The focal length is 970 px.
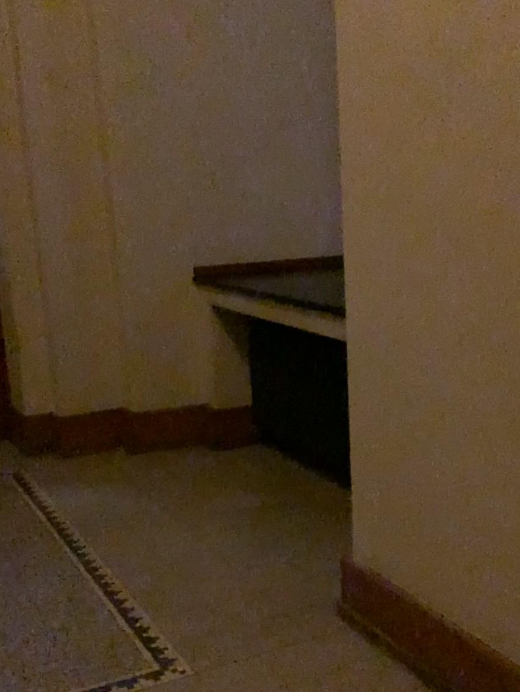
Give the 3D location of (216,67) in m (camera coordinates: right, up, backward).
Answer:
(-0.22, 1.39, -4.96)

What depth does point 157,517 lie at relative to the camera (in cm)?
410

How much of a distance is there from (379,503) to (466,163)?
1.08 metres

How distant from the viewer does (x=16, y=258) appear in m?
4.99

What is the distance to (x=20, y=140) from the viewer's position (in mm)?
4865

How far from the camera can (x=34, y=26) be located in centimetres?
477

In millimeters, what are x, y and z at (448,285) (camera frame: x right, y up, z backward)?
(469, 150, -2415)

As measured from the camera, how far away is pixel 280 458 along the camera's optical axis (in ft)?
15.6

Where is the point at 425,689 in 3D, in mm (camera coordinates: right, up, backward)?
(457, -950, -2614)

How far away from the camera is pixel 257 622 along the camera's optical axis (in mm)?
3099

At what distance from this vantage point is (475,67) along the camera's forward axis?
2213 millimetres

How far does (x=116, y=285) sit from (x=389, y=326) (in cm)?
259

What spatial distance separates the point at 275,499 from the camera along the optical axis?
4252 millimetres

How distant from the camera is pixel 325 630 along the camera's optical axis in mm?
3018

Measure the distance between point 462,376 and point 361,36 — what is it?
0.96 meters
